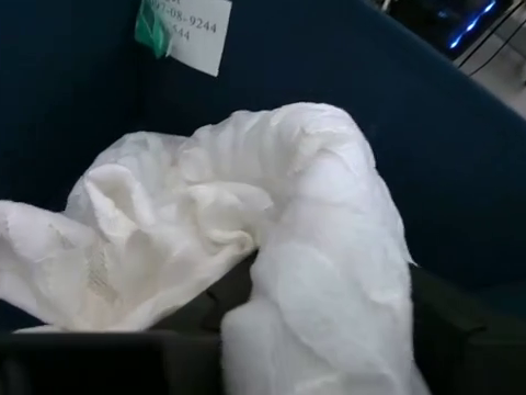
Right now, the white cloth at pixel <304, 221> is 3.8 centimeters from the gripper tips.
